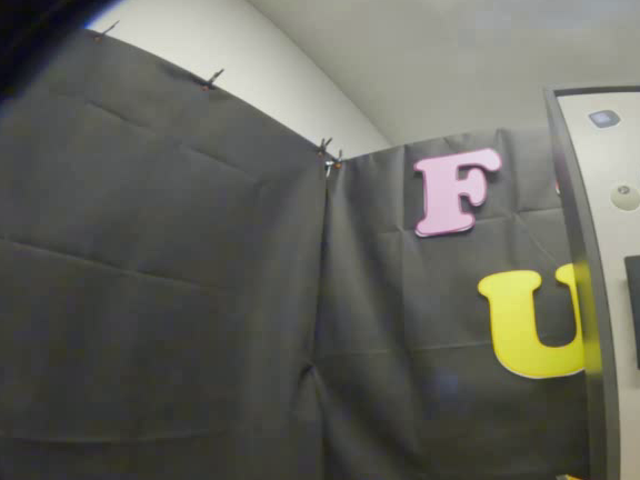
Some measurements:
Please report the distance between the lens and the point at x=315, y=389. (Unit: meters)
1.031
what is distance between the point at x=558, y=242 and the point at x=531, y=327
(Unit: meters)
0.288
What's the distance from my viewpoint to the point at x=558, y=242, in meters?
0.805
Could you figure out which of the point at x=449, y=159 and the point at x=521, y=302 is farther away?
point at x=449, y=159
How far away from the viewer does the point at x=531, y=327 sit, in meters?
0.735
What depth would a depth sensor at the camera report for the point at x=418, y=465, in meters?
0.777
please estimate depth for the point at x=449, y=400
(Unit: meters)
0.794
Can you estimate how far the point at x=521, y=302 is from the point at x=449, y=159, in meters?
0.651
